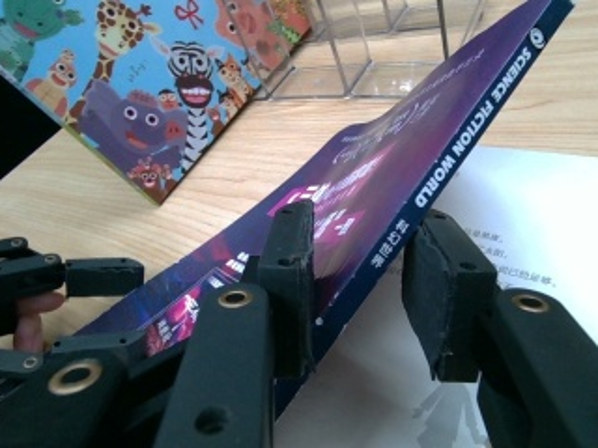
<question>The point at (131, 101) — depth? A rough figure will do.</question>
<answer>30 cm from the camera.</answer>
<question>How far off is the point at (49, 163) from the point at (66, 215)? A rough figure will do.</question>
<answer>It comes to 13 cm.</answer>
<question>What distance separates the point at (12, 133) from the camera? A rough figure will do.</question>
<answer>The point at (12, 133) sits about 95 cm away.</answer>
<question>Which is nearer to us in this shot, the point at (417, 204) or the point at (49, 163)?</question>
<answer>That's the point at (417, 204).</answer>
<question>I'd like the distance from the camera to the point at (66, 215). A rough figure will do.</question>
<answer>Approximately 36 cm.</answer>
